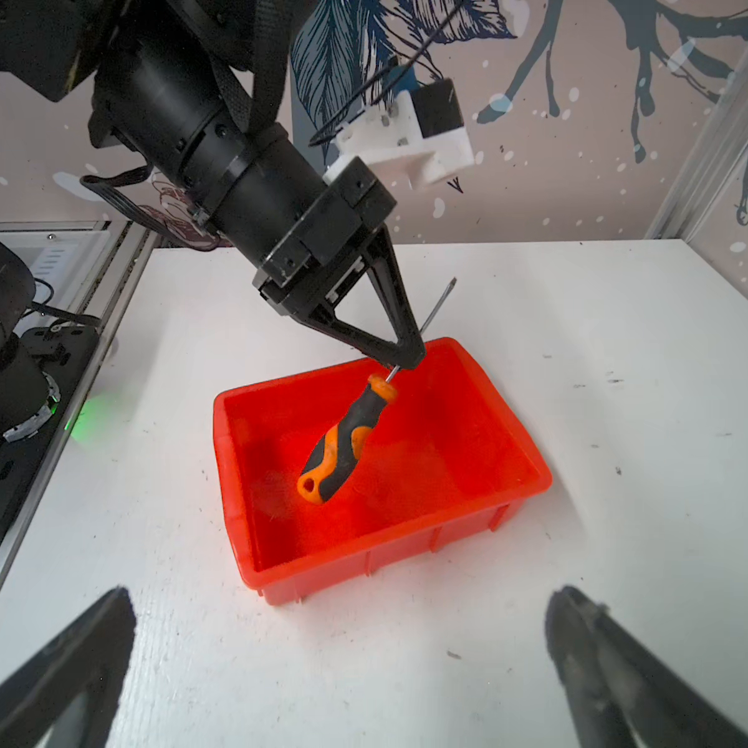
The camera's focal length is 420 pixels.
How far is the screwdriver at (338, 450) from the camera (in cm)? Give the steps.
True span ≈ 7.8 cm
Edges: (308, 501), (382, 378)
Span in pixels = √((382 − 308)² + (501 − 378)²) = 144 px
Depth = focal length × true span / span in pixels = 420 × 7.8 / 144 = 22.8 cm
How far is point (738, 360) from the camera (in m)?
0.417
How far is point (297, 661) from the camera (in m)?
0.246
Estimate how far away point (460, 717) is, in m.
0.230
